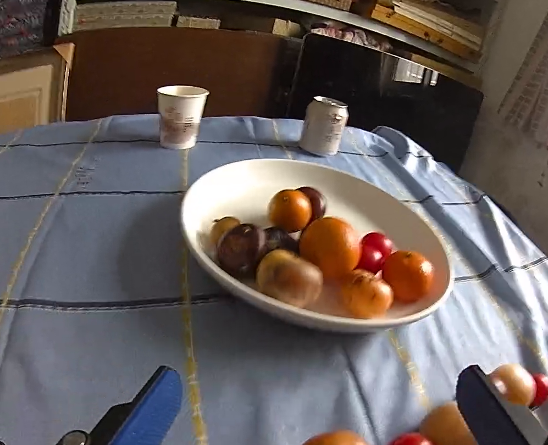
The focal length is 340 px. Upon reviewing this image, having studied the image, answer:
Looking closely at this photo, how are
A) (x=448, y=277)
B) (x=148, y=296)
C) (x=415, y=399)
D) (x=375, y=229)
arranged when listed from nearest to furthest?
(x=415, y=399) < (x=148, y=296) < (x=448, y=277) < (x=375, y=229)

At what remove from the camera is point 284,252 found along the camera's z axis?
0.234m

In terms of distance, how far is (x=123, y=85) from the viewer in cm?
110.7

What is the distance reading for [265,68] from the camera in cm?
123.5

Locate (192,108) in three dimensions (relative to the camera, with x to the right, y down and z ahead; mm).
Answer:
(-117, -163, 452)

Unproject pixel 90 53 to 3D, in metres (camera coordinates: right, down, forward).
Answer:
(-0.689, -0.647, 1.010)

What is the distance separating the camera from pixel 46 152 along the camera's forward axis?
418 millimetres

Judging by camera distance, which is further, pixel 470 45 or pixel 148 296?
pixel 470 45

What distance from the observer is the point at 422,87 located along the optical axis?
1.323m

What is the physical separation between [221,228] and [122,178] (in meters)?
0.188

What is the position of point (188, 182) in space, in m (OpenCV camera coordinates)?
(-0.103, -0.050, 0.399)

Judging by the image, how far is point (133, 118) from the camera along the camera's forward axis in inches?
21.27

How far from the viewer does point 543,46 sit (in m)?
1.050

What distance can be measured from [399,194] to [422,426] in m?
0.375

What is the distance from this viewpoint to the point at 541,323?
0.942 ft

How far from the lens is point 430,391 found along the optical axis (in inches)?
8.04

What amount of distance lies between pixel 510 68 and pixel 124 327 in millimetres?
1896

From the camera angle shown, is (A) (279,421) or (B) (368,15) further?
(B) (368,15)

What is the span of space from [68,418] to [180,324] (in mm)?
103

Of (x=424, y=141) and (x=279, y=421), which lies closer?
(x=279, y=421)

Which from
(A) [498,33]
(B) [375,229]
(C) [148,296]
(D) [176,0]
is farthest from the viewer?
(A) [498,33]

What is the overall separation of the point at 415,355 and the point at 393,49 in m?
1.563

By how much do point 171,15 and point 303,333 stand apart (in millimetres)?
1296
